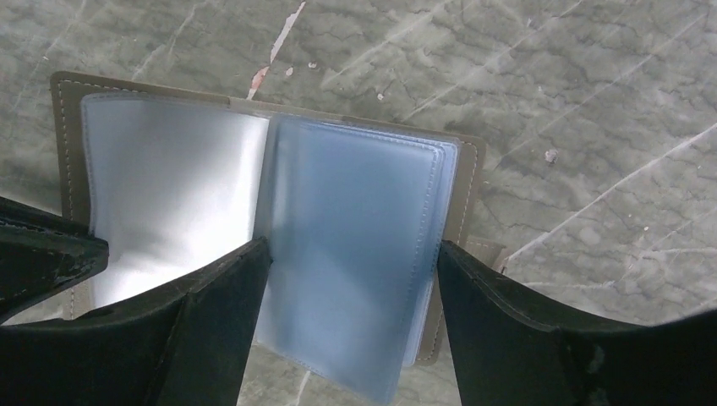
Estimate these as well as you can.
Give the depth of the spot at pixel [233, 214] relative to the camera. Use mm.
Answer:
140 millimetres
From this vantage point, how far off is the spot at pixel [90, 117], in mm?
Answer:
124 millimetres
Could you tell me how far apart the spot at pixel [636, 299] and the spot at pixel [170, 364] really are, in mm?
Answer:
189 millimetres
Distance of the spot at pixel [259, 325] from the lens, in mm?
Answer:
155 millimetres
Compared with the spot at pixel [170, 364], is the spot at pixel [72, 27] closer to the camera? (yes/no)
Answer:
No
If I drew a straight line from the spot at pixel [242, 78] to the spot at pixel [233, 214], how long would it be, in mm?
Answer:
53 millimetres
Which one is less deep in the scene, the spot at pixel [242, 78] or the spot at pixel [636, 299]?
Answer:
The spot at pixel [242, 78]
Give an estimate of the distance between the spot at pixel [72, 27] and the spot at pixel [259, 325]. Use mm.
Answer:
135 millimetres
